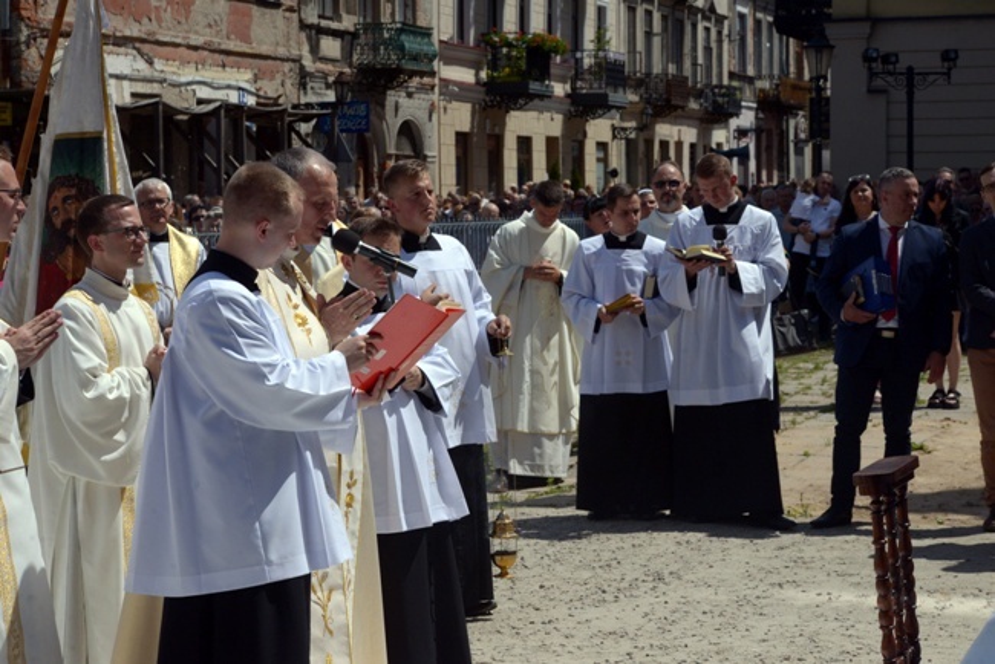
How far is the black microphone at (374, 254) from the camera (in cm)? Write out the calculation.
Edge pixels: (331, 233), (413, 277)
Real size across the view ≈ 26.5 cm
Size in the image = √((413 − 331)² + (277 − 233)²) = 93 px
Focal length ≈ 2350 px
Depth = focal length × real size ÷ size in the image = 2350 × 26.5 ÷ 93 = 669.6 cm
